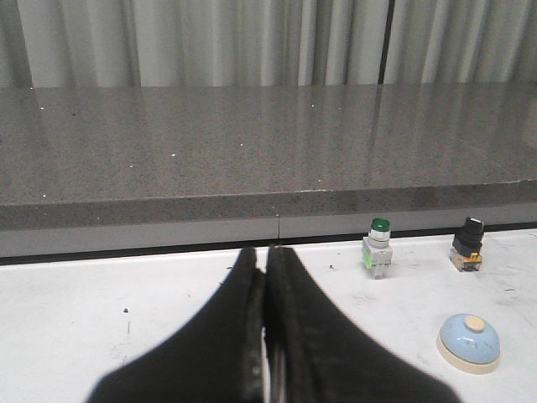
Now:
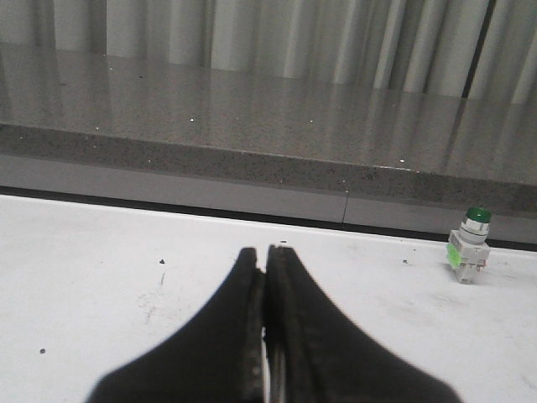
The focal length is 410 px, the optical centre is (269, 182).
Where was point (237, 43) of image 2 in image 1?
[163, 60]
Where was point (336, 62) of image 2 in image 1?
[261, 66]
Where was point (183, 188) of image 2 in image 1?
[133, 235]
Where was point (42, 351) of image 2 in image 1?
out of view
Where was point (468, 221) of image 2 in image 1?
[372, 231]
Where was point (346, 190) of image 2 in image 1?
[276, 213]
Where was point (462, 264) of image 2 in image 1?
[373, 265]
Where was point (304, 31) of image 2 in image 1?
[226, 41]
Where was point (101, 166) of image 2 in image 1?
[54, 229]
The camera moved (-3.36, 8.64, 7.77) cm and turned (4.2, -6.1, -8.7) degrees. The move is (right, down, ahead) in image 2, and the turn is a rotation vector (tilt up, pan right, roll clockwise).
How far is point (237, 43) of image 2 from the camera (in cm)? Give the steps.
In image 1: (163, 60)
Lens distortion: small
Corrected for the turn = (163, 60) rotated by (-4.2, 6.1, 8.7) degrees = (226, 83)
Parallax in y = 83 - 43 = 40 px
Pixels from centre = 83 - 182 = -99 px
Depth = (focal length × move down - pixels from centre × move ahead) / parallax = (410 × 8.64 - (-99) × 7.77) / 40 = (3542.4 - (-769.23)) / 40 = 4311.63 / 40 = 107.8 cm
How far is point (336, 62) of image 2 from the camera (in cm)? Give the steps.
In image 1: (261, 66)
Lens distortion: small
Corrected for the turn = (261, 66) rotated by (-4.2, 6.1, 8.7) degrees = (320, 101)
Parallax in y = 101 - 62 = 39 px
Pixels from centre = 101 - 182 = -81 px
Depth = (focal length × move down - pixels from centre × move ahead) / parallax = (410 × 8.64 - (-81) × 7.77) / 39 = (3542.4 - (-629.37)) / 39 = 4171.77 / 39 = 107.0 cm
